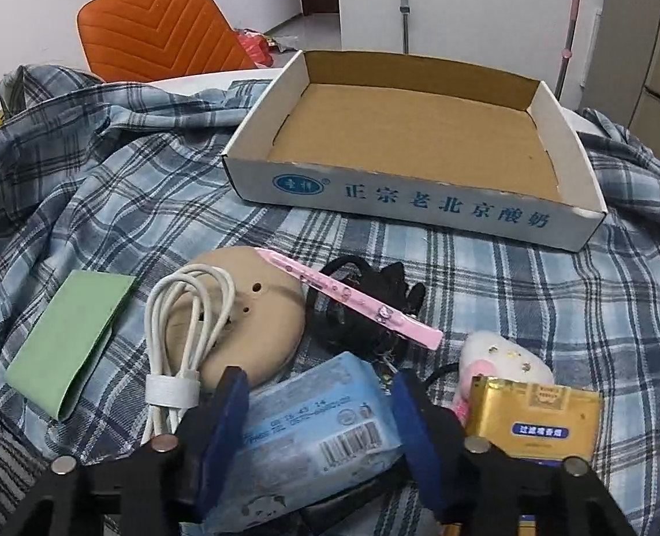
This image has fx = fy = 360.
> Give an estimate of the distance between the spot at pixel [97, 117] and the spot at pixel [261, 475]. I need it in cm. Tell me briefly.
About 33.8cm, straight-line.
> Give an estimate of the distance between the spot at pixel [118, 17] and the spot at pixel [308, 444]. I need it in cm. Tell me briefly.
About 94.0cm, straight-line.
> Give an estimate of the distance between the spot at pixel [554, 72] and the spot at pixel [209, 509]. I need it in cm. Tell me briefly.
About 147.5cm, straight-line.
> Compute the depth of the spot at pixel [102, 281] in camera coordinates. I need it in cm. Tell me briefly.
I'd say 19.0cm.
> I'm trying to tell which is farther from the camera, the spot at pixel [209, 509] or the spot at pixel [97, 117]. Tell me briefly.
The spot at pixel [97, 117] is the farther one.
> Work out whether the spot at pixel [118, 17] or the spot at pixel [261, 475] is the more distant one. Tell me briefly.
The spot at pixel [118, 17], I'd say.
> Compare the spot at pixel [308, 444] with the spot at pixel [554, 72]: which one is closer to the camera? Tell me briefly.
The spot at pixel [308, 444].
